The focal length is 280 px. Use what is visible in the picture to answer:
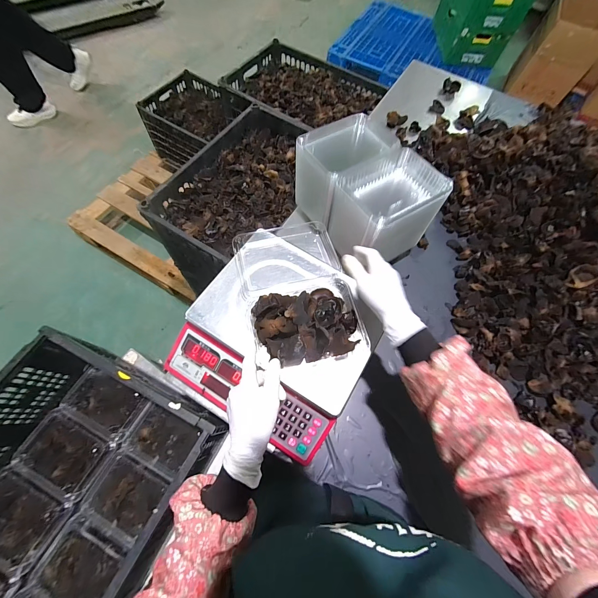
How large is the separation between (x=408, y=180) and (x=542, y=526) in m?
0.518

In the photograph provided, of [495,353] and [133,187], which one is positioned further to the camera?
[133,187]

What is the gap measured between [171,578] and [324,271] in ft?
1.421

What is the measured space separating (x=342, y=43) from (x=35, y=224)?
7.694ft

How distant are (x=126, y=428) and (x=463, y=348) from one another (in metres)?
0.695

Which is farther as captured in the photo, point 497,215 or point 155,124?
point 155,124

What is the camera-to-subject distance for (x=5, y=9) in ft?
4.449

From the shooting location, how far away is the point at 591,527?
0.224 m

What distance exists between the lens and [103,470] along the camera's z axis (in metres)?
0.591

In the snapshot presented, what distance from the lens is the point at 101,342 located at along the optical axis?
1276 millimetres

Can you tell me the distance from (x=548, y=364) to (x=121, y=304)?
62.33 inches

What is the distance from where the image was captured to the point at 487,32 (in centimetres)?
190.7

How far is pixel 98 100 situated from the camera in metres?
1.766

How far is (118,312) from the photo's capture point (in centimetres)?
133.7

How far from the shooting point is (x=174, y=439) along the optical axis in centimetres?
62.7

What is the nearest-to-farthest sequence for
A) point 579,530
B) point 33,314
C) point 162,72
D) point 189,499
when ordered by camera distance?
point 579,530 < point 189,499 < point 33,314 < point 162,72

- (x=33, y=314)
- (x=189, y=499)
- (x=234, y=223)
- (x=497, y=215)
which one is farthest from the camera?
(x=33, y=314)

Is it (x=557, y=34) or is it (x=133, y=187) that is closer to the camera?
(x=133, y=187)

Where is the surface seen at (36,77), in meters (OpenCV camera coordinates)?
(-1.501, -1.266, 1.578)

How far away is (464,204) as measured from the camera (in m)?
0.667

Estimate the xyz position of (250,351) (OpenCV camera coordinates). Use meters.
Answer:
(-0.071, 0.076, 0.403)

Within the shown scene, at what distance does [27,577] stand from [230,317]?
2.149 feet

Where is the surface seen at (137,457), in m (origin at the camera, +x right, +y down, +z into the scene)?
(-0.353, 0.347, 0.603)
